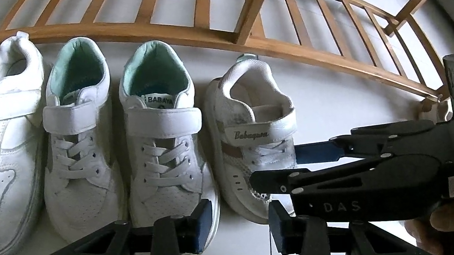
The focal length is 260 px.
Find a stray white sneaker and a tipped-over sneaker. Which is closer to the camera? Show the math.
Stray white sneaker: pixel (85, 198), depth ≈ 18.4 cm
Tipped-over sneaker: pixel (249, 117), depth ≈ 21.2 cm
Comparison: 18.4 < 21.2
Closer: stray white sneaker
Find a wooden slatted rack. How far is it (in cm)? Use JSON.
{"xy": [247, 37], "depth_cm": 27.5}
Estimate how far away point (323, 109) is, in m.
0.332
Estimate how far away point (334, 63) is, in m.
0.304
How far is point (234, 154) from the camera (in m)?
0.232
